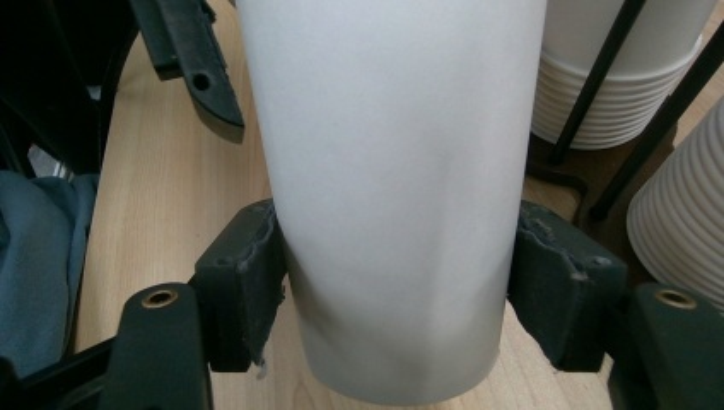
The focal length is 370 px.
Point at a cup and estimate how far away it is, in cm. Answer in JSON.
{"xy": [393, 171], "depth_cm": 6.4}
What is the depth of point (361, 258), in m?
0.072
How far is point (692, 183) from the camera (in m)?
0.137
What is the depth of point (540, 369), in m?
0.164
